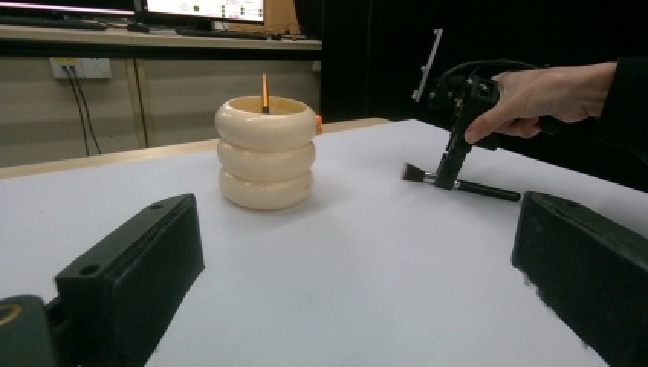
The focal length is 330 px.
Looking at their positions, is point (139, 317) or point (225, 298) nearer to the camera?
point (139, 317)

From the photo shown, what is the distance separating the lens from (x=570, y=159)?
1.039 m

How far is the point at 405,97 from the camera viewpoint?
1.515 meters

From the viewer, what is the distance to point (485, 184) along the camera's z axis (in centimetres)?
45.3

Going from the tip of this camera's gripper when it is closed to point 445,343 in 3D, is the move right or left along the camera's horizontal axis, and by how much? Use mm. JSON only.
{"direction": "right", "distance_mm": 69}

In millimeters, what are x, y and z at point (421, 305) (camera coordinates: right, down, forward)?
(71, 89, 244)

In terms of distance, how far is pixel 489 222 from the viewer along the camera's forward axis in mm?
362

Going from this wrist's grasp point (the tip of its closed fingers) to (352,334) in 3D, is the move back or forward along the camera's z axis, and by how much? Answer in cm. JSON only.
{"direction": "forward", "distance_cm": 10.2}

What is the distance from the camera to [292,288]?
9.77 inches

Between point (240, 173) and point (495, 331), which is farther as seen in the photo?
point (240, 173)

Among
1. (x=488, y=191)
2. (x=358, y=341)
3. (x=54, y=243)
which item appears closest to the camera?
(x=358, y=341)

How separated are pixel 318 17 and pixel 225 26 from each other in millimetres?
589

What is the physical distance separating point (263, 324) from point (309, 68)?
182.8 centimetres

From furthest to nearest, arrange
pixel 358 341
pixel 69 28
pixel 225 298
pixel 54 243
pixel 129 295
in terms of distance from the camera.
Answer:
pixel 69 28 > pixel 54 243 > pixel 225 298 > pixel 358 341 > pixel 129 295

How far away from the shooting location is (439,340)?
217 mm

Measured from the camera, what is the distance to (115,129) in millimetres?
1334

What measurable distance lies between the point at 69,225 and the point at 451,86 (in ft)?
1.339

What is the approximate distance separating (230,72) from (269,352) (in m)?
1.575

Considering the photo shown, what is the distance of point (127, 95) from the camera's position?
132.2 cm

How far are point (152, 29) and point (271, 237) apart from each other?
5.222 ft

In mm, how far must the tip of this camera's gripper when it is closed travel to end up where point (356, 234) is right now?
211

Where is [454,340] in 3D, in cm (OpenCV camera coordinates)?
(8.6, 10.3, 21.8)

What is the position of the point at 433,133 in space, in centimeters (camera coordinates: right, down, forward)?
(21.6, -9.9, 65.6)

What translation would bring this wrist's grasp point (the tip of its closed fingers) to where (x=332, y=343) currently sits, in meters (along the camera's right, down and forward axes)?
(-0.004, 0.093, 0.095)

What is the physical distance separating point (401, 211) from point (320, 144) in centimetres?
21.8

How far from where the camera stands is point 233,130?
30.5 cm

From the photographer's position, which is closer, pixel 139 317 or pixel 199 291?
pixel 139 317
